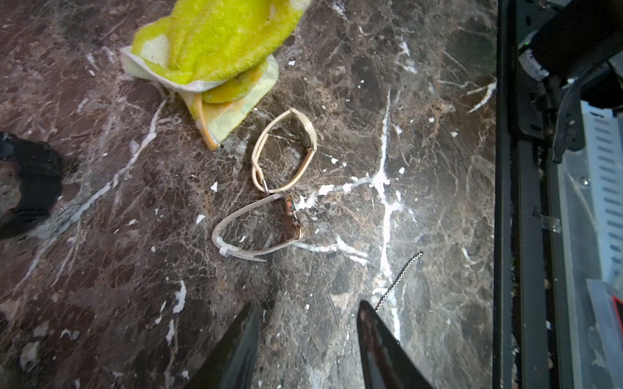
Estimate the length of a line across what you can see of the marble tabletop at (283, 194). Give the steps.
True span ≈ 38.8 cm
Endpoints: (63, 194), (494, 194)
Span in the image = 494 - 63 = 431 px
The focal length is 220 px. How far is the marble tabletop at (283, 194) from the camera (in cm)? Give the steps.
Depth = focal length * true span / span in the image = 220 * 38.8 / 431 = 19.8 cm
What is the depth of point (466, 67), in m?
0.253
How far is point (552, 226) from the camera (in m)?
0.204
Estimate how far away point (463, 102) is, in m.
0.239
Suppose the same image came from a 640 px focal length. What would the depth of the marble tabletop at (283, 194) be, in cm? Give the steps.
Depth = focal length * true span / span in the image = 640 * 38.8 / 431 = 57.6 cm
